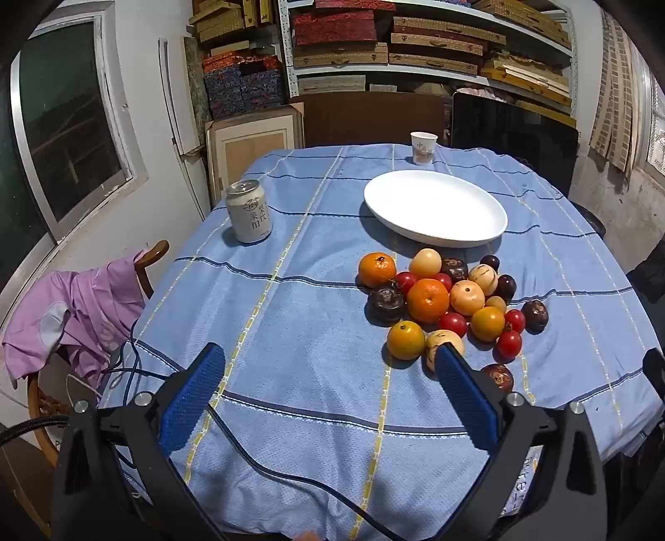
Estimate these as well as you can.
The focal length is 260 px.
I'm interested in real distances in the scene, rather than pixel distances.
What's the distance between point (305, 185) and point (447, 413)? 50.3 cm
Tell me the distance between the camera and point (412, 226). 38.7 cm
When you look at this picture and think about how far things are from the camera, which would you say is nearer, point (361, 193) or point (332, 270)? point (332, 270)
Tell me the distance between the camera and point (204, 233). 42.4 cm
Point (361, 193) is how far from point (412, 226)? 15.5 cm
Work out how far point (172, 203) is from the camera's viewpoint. 126.7 cm
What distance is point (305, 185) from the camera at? 54.1 cm
